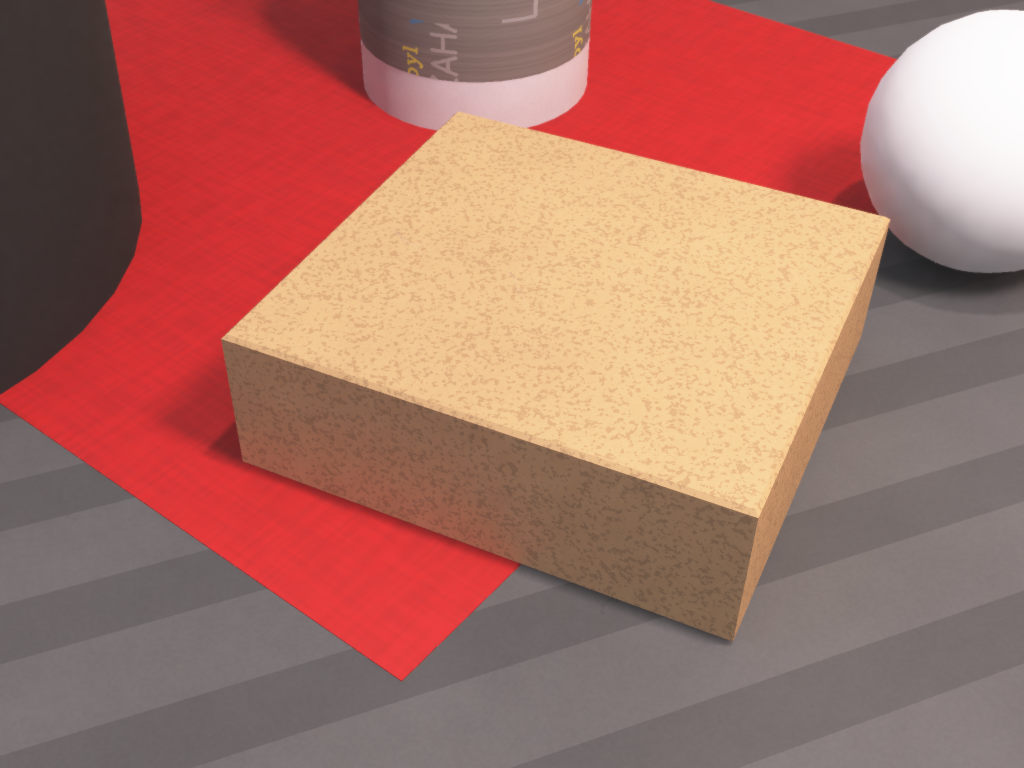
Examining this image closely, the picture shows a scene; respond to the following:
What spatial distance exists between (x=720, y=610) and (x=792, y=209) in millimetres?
88

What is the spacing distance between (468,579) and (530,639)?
0.016 meters

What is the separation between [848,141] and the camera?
1.094 ft

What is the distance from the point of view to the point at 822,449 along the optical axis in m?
0.244

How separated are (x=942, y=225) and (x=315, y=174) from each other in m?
0.151

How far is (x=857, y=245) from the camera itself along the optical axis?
0.792 ft

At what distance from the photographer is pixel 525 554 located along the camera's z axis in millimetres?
218

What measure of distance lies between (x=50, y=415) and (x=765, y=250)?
144 mm

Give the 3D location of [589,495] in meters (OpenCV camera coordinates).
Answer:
(0.012, 0.018, 0.201)

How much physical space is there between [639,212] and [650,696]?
9.7 centimetres

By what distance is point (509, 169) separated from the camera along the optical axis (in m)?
0.261

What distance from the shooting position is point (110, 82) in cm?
27.0

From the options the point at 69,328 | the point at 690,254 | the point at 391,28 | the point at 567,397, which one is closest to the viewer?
the point at 567,397

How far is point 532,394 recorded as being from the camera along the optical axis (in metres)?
0.207

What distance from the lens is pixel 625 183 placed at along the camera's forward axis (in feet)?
0.844

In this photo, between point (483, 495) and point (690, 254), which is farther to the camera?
point (690, 254)

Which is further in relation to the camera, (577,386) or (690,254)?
(690,254)

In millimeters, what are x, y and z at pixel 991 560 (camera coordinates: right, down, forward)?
(85, 31, 223)

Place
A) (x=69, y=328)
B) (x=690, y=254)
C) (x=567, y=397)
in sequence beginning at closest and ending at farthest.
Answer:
(x=567, y=397)
(x=690, y=254)
(x=69, y=328)

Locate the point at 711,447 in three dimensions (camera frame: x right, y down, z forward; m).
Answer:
(0.032, 0.010, 0.198)

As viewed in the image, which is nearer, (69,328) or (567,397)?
(567,397)

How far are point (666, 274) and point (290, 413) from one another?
7.4 centimetres

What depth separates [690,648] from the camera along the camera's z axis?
0.682 feet
